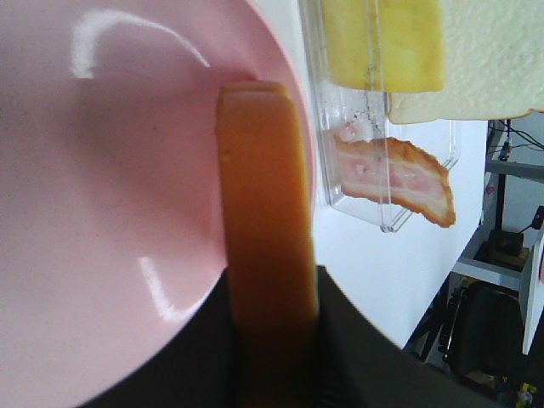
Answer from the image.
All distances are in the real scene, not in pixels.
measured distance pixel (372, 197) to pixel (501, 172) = 197.4 centimeters
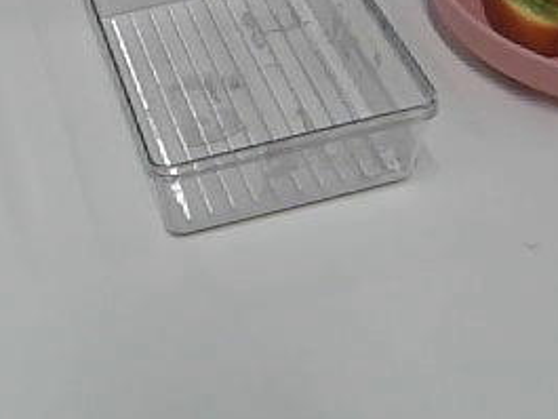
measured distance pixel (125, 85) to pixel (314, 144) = 10.8 centimeters
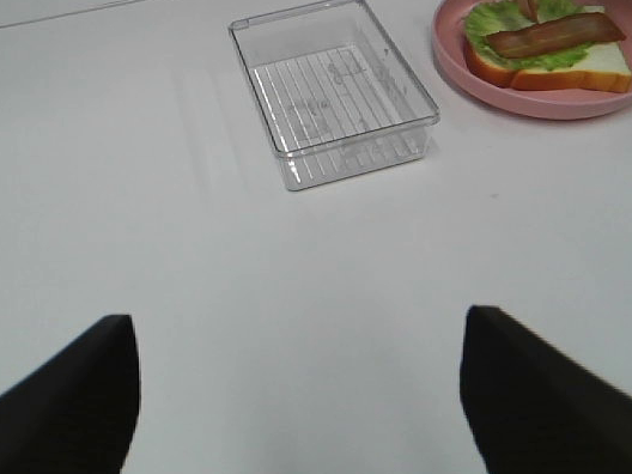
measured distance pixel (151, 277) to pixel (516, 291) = 25.7 centimeters
